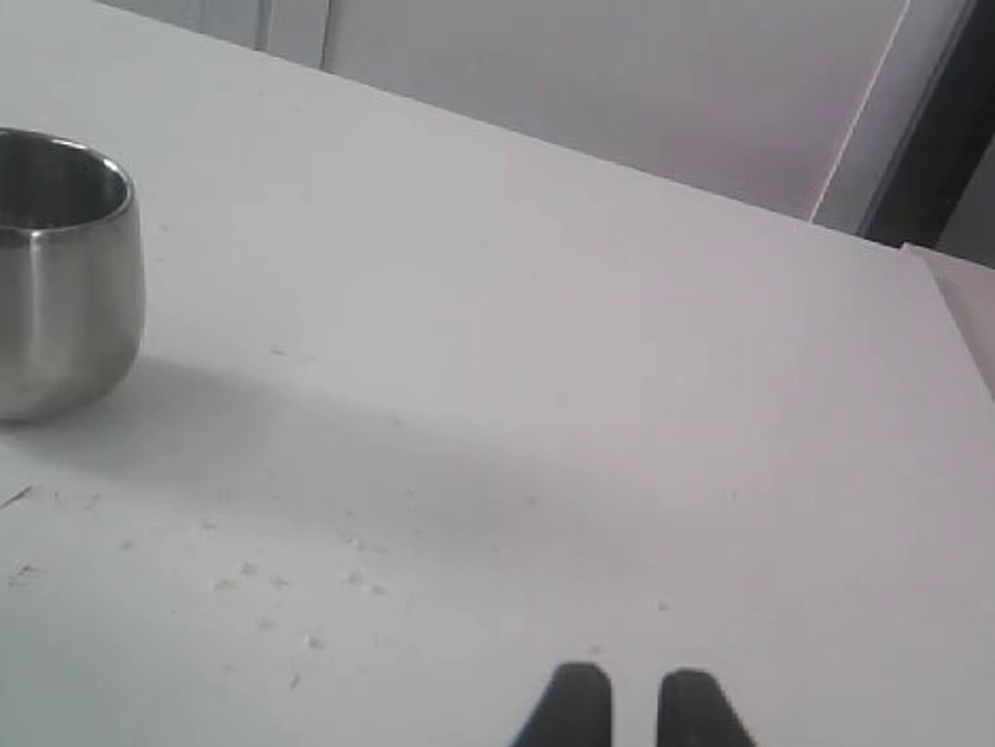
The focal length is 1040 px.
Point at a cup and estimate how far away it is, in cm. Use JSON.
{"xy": [43, 276], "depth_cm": 31.9}
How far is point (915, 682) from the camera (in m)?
0.40
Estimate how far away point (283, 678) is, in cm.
31.6
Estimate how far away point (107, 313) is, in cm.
34.2
